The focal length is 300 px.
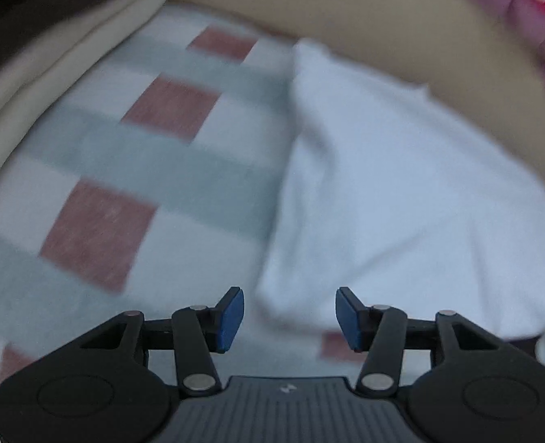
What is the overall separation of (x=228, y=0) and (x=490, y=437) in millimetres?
475

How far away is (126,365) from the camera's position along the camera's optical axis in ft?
0.206

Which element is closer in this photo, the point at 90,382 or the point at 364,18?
the point at 90,382

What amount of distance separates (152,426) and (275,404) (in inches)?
1.01

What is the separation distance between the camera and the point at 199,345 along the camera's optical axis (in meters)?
0.077

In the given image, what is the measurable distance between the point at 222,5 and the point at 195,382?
0.449 metres

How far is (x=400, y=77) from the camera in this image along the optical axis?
350 millimetres

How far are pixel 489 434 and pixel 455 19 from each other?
0.399 metres

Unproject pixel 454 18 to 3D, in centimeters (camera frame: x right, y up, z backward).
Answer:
(21.2, 24.8, -25.2)

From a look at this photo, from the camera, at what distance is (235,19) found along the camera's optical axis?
0.359 m

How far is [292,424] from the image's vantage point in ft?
0.158

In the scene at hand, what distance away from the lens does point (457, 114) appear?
13.89 inches

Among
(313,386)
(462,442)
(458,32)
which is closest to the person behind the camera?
(462,442)

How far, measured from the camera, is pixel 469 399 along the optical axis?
0.152ft

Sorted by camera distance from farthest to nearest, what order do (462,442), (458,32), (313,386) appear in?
(458,32) > (313,386) > (462,442)

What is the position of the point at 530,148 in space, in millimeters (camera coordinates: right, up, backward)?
(393, 119, -328)

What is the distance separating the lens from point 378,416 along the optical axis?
1.90 inches

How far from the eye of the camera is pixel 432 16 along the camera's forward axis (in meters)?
0.262

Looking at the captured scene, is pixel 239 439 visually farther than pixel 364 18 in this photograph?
No

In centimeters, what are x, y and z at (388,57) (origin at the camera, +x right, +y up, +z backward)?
(14.8, 21.8, -33.5)

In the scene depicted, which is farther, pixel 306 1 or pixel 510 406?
pixel 306 1

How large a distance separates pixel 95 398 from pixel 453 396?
3.09 inches

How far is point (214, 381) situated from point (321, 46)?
0.409 meters
